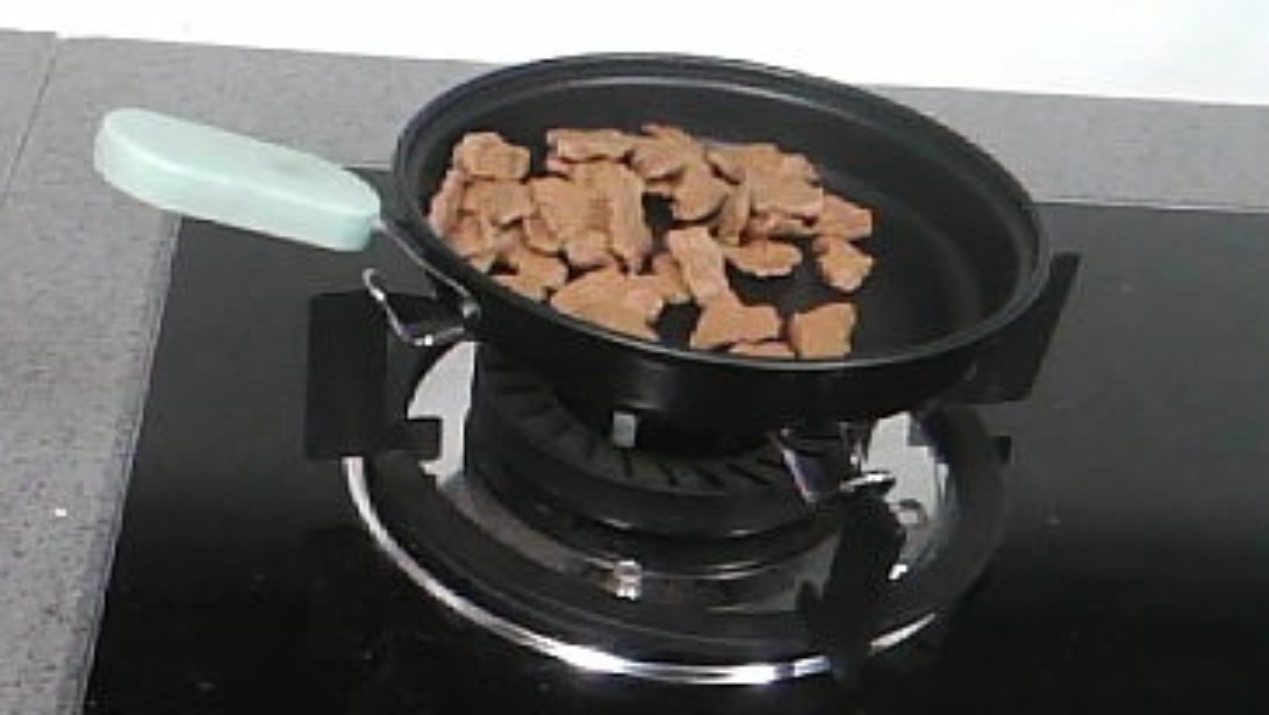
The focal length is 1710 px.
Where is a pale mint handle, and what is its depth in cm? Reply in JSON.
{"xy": [200, 169], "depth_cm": 35.6}
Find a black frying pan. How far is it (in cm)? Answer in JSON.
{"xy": [956, 245], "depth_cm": 45.1}
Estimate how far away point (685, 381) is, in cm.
37.2
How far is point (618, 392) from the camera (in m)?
0.380
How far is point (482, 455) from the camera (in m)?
0.450
